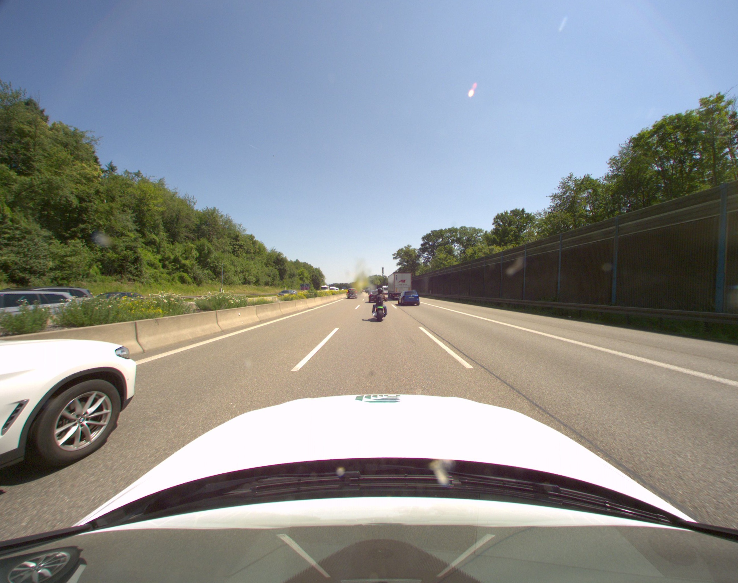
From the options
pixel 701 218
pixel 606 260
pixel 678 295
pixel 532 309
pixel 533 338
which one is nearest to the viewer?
pixel 533 338

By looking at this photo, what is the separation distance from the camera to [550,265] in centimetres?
1836

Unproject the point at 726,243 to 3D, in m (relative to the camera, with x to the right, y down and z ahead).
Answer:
(11.66, -1.52, 9.14)

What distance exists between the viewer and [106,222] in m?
37.5

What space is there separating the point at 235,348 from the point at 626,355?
9.41 meters

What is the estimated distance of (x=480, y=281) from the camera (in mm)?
30292

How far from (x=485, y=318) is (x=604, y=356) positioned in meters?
7.94

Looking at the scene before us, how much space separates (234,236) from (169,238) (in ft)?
69.9

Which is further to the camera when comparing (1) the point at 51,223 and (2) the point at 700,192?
(1) the point at 51,223

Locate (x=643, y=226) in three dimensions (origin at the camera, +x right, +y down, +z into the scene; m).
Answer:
(11.77, -2.75, 12.05)

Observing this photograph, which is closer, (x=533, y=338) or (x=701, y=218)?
(x=533, y=338)

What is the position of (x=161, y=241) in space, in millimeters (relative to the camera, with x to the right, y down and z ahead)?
(-39258, -8824, 50875)

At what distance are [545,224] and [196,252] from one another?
74793mm

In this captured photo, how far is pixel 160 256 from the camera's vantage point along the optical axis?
5044 centimetres

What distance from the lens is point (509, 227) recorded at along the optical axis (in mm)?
70484

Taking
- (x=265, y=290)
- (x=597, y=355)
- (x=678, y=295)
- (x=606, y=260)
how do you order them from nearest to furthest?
1. (x=597, y=355)
2. (x=678, y=295)
3. (x=606, y=260)
4. (x=265, y=290)

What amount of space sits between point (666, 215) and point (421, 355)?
12535mm

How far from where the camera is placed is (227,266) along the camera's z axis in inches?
2373

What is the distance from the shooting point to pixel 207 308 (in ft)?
40.3

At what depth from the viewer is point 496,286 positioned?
86.6ft

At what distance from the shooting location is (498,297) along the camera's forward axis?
22.8m

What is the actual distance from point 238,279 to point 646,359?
6763cm
